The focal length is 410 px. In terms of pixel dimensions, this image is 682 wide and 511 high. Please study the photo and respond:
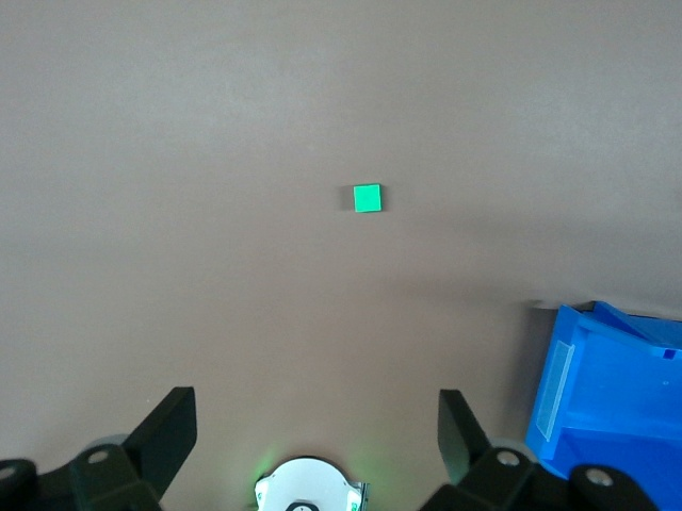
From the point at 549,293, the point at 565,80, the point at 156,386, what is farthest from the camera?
the point at 156,386

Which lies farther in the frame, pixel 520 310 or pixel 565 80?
pixel 520 310

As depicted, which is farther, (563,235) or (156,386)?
(156,386)

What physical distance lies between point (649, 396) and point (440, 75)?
1.853 ft

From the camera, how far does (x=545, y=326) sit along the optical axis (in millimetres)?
610

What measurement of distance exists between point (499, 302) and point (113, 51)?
0.64 metres

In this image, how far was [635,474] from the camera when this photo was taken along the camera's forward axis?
1.847 feet

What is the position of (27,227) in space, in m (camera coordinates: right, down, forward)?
(-0.481, -0.050, 0.620)

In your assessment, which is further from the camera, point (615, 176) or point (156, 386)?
point (156, 386)

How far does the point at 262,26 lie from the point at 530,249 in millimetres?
474

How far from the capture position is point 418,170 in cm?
56.9

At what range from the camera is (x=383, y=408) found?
2.155ft

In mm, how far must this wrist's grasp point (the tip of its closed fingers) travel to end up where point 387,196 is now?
447

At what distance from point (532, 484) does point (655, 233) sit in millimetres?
618

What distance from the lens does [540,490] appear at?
100 mm

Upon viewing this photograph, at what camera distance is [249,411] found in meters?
0.67

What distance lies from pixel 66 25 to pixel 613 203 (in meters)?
0.78

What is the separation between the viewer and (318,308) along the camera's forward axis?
2.043 ft

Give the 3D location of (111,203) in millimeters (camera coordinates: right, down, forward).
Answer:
(-343, -83, 604)

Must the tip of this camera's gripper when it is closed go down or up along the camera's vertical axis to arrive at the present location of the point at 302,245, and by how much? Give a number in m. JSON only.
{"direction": "up", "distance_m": 0.084}

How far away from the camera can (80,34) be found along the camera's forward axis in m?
0.55

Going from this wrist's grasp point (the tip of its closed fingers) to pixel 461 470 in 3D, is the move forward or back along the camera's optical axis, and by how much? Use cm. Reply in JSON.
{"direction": "back", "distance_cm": 4.4}

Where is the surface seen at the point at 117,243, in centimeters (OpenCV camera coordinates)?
(-34.1, -2.5, 61.8)

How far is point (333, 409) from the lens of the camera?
66.2 centimetres

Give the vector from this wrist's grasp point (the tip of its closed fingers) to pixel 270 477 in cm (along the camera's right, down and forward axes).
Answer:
(-11.3, 30.0, 51.9)

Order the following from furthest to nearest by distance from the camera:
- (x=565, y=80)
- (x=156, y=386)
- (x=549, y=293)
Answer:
1. (x=156, y=386)
2. (x=549, y=293)
3. (x=565, y=80)

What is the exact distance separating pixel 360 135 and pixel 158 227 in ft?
1.06
